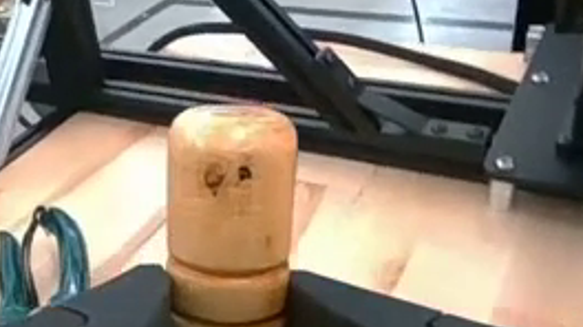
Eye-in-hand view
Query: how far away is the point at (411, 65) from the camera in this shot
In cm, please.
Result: 56.3
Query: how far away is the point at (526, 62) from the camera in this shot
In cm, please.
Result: 54.1
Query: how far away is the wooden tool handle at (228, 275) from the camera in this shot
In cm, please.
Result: 9.2
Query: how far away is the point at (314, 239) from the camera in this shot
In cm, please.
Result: 39.3
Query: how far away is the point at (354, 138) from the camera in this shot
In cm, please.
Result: 45.0
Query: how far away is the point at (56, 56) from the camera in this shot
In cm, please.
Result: 51.2
